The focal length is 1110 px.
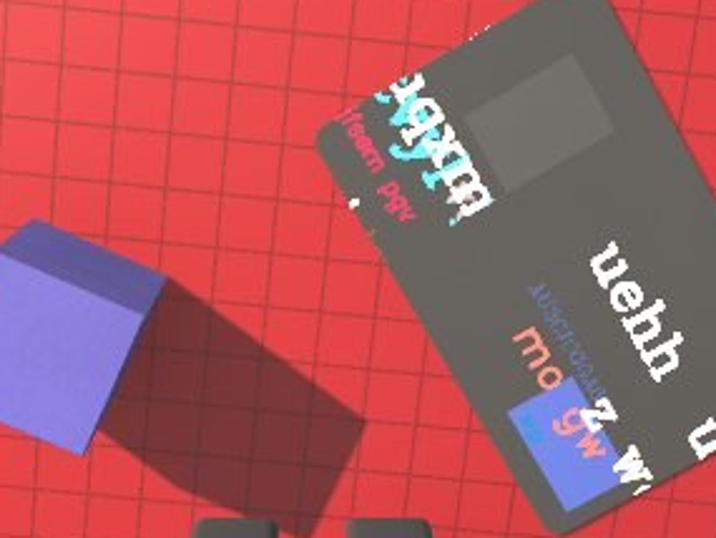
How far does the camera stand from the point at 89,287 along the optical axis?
0.168m

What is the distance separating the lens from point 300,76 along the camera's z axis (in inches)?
7.22

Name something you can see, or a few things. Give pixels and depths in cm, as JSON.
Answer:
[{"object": "card", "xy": [566, 255], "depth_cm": 19.2}, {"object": "cube", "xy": [48, 335], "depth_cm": 16.7}]

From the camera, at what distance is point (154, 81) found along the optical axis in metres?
0.183

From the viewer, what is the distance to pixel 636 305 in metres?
0.194

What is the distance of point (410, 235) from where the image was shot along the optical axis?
190 mm
